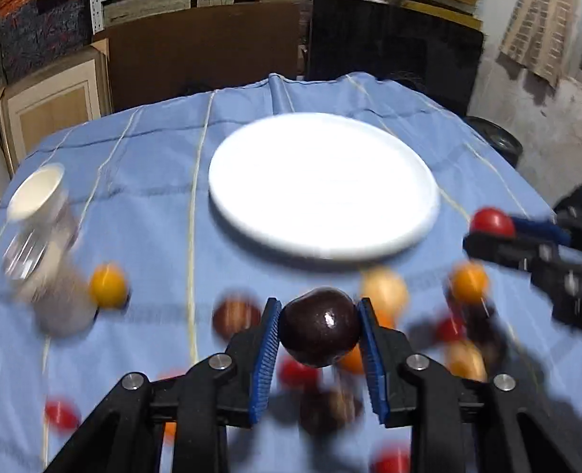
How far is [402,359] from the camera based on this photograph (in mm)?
79

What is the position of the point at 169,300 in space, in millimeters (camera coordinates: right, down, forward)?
(-106, 55, 235)

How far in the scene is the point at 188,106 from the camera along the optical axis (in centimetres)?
48.2

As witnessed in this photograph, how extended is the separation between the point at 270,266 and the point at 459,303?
17.4 centimetres

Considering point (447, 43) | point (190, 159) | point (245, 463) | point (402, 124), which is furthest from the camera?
point (447, 43)

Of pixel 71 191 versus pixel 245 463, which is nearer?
pixel 245 463

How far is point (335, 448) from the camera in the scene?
6.41 inches

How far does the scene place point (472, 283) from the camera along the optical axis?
0.216 meters

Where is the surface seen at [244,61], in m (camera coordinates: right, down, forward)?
(-0.212, -0.737, 1.074)

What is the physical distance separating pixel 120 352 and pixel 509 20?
1.905m

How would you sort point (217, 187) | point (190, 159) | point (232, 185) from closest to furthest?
point (217, 187)
point (232, 185)
point (190, 159)

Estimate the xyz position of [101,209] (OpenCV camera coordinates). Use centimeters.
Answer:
(-23.3, -3.2, 30.5)

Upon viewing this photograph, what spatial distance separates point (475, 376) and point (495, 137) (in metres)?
1.481

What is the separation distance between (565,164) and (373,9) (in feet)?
3.814

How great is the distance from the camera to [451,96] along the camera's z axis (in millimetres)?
1282

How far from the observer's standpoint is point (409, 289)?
250mm

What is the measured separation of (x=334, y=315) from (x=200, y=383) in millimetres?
55

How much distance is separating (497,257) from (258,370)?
0.381 feet

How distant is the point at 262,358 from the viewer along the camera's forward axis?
85 millimetres

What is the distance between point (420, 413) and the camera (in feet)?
0.187

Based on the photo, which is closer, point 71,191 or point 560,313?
point 560,313

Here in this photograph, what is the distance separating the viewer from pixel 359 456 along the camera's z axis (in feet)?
0.517

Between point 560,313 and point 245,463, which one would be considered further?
point 245,463
